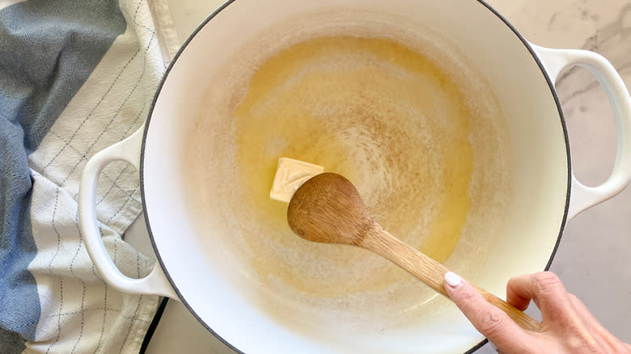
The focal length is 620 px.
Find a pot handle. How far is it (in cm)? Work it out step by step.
Location: (91, 222)
Endpoints: (99, 151), (129, 292)
Size in pixels = sqrt((129 - 99)^2 + (292 - 151)^2) = 144 px
Physical size ≈ 8.6 cm
Distance = focal length * physical size / size in pixels = 620 * 8.6 / 144 = 37.0 cm
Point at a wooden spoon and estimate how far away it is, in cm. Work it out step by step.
Location: (357, 229)
Endpoints: (297, 192), (539, 330)
Size in pixels = sqrt((539 - 297)^2 + (330 - 192)^2) = 279 px
Physical size ≈ 19.6 cm
Distance = focal length * physical size / size in pixels = 620 * 19.6 / 279 = 43.6 cm
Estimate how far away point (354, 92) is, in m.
0.495
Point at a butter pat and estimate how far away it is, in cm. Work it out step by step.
Location: (291, 178)
Endpoints: (269, 195), (312, 163)
Size in pixels = sqrt((312 - 269)^2 + (195 - 163)^2) = 54 px
Physical size ≈ 4.0 cm
Distance = focal length * physical size / size in pixels = 620 * 4.0 / 54 = 45.9 cm
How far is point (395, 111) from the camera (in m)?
0.495
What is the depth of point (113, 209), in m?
0.442
